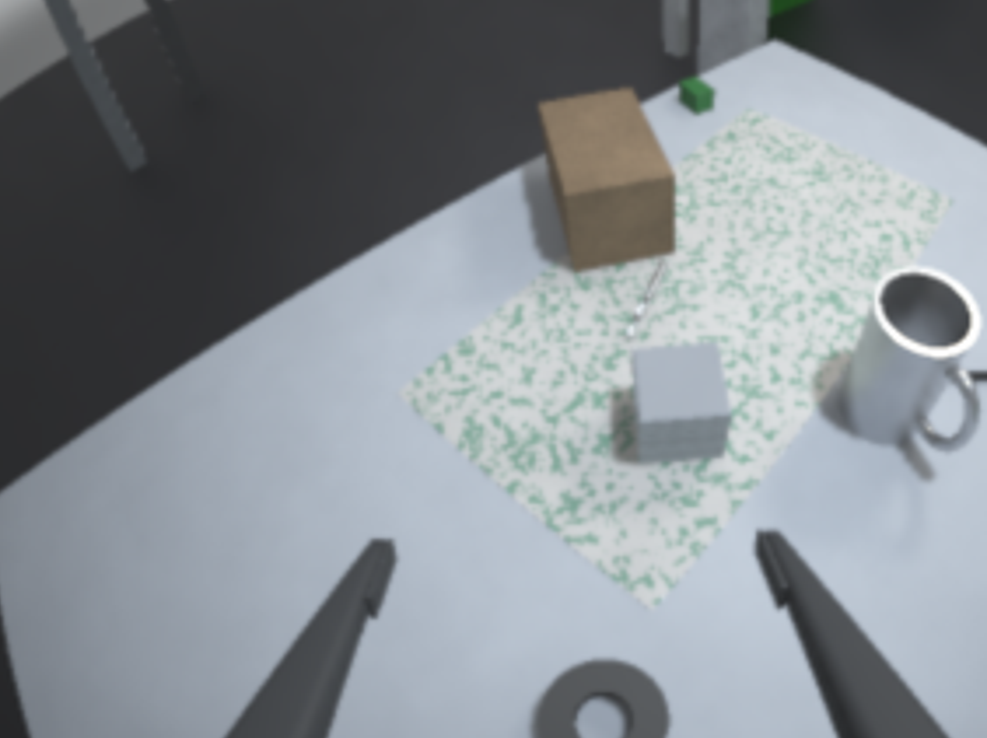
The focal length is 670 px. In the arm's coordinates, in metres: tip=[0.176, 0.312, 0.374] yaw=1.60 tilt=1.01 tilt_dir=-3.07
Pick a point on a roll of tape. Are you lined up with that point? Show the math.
Roll of tape: pixel (586, 690)
Going straight down, the gripper lands at: (620, 717)
Error right in the picture ≈ -0.017 m
Error up in the picture ≈ 0.014 m
Picture right, in the arm's axes = (cos(yaw), sin(yaw)) = (cos(1.60), sin(1.60)) = (-0.029, 1.000)
Picture up, in the arm's axes = (-sin(yaw), cos(yaw)) = (-1.000, -0.029)
Move = error right · picture right + error up · picture up = -0.017 · (-0.029, 1.000) + 0.014 · (-1.000, -0.029) = (-0.014, -0.017) m
Goal = tip + move = (0.176, 0.312) + (-0.014, -0.017) = (0.162, 0.295) m
Distance to move = √((-0.014)² + (-0.017)²) = 0.022 m
Lined up (within 0.02 m)? 0.022 ≥ 0.02, so no
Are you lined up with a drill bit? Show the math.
Drill bit: pixel (649, 299)
Going straight down, the gripper lands at: (620, 717)
Error right in the picture ≈ 0.041 m
Error up in the picture ≈ 0.300 m
Picture right, in the arm's axes = (cos(yaw), sin(yaw)) = (cos(1.60), sin(1.60)) = (-0.029, 1.000)
Picture up, in the arm's axes = (-sin(yaw), cos(yaw)) = (-1.000, -0.029)
Move = error right · picture right + error up · picture up = 0.041 · (-0.029, 1.000) + 0.300 · (-1.000, -0.029) = (-0.301, 0.032) m
Goal = tip + move = (0.176, 0.312) + (-0.301, 0.032) = (-0.125, 0.344) m
Distance to move = √((-0.301)² + 0.032²) = 0.303 m
Lined up (within 0.02 m)? 0.303 ≥ 0.02, so no
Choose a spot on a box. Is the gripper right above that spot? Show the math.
Box: pixel (610, 180)
Going straight down, the gripper lands at: (620, 717)
Error right in the picture ≈ 0.018 m
Error up in the picture ≈ 0.352 m
Picture right, in the arm's axes = (cos(yaw), sin(yaw)) = (cos(1.60), sin(1.60)) = (-0.029, 1.000)
Picture up, in the arm's axes = (-sin(yaw), cos(yaw)) = (-1.000, -0.029)
Move = error right · picture right + error up · picture up = 0.018 · (-0.029, 1.000) + 0.352 · (-1.000, -0.029) = (-0.353, 0.008) m
Goal = tip + move = (0.176, 0.312) + (-0.353, 0.008) = (-0.177, 0.320) m
Distance to move = √((-0.353)² + 0.008²) = 0.353 m
Lined up (within 0.02 m)? 0.353 ≥ 0.02, so no
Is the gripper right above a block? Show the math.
Block: pixel (680, 403)
Going straight down, the gripper lands at: (620, 717)
Error right in the picture ≈ 0.047 m
Error up in the picture ≈ 0.172 m
Picture right, in the arm's axes = (cos(yaw), sin(yaw)) = (cos(1.60), sin(1.60)) = (-0.029, 1.000)
Picture up, in the arm's axes = (-sin(yaw), cos(yaw)) = (-1.000, -0.029)
Move = error right · picture right + error up · picture up = 0.047 · (-0.029, 1.000) + 0.172 · (-1.000, -0.029) = (-0.173, 0.042) m
Goal = tip + move = (0.176, 0.312) + (-0.173, 0.042) = (0.003, 0.354) m
Distance to move = √((-0.173)² + 0.042²) = 0.178 m
Lined up (within 0.02 m)? 0.178 ≥ 0.02, so no
